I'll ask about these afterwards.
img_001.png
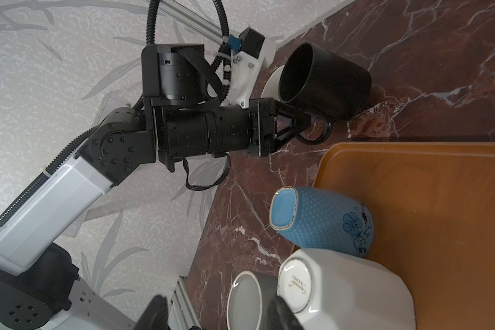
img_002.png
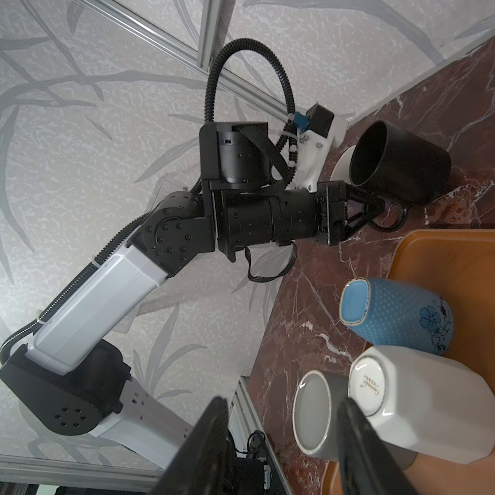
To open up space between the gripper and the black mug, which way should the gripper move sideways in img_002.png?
Left.
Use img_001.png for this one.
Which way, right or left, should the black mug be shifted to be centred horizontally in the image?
Left.
